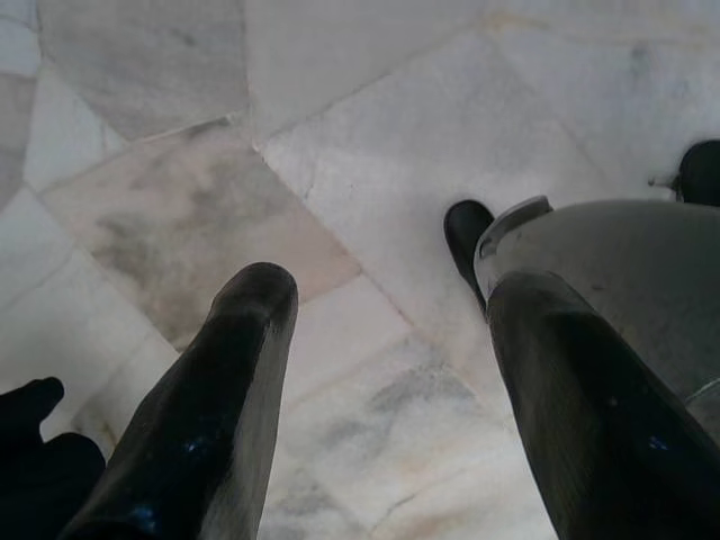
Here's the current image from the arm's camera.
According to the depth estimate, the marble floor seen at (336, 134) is 59.7 cm from the camera.
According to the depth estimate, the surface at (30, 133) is 65.8 cm from the camera.
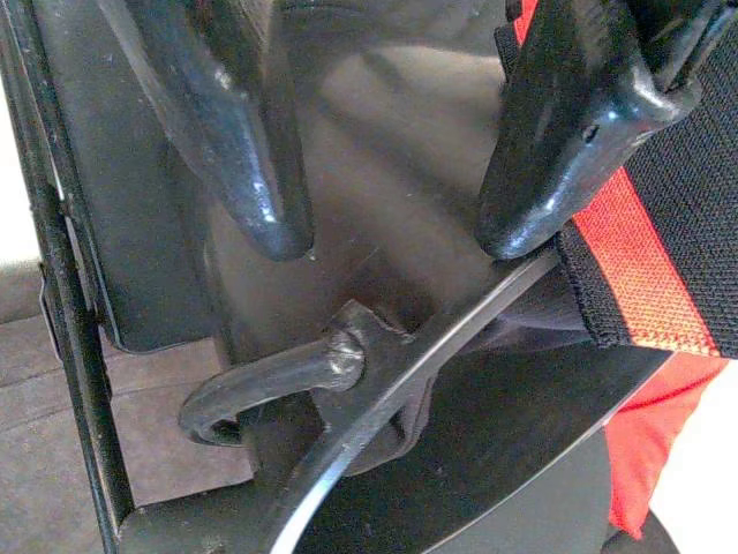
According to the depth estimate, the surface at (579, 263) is 9.6 cm from the camera.
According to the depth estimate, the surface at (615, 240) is 9.3 cm from the camera.
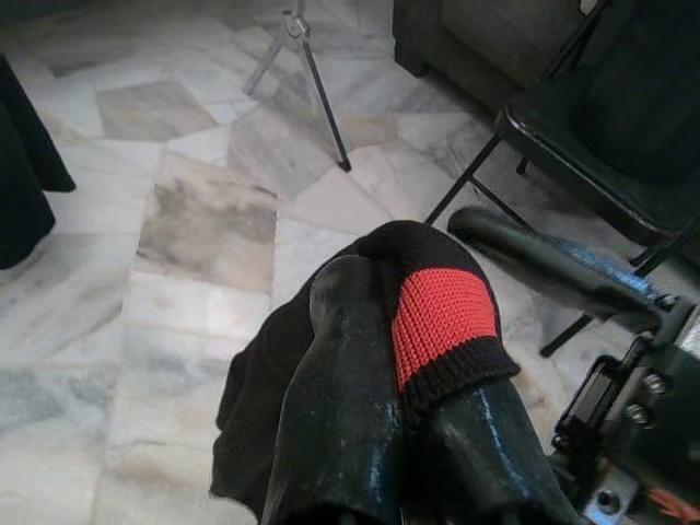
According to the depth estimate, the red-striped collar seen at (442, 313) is 6.7 cm from the camera.
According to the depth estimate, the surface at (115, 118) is 115.7 cm from the camera.
